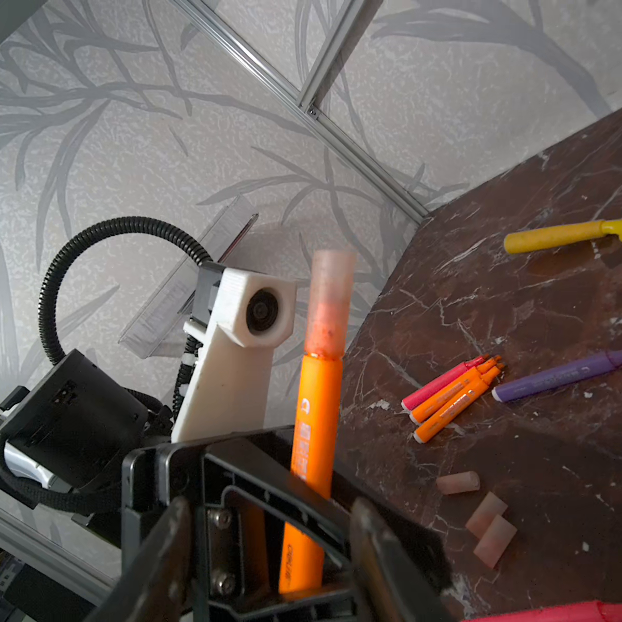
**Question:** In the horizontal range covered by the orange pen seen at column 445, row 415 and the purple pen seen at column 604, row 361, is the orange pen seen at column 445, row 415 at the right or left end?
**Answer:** Left

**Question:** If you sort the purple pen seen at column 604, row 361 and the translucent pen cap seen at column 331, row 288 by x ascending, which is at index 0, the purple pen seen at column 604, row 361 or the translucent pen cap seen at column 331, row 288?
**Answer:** The translucent pen cap

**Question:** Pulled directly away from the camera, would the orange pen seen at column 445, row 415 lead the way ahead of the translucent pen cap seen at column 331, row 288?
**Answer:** Yes

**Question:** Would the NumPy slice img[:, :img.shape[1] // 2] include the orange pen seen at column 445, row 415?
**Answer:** No

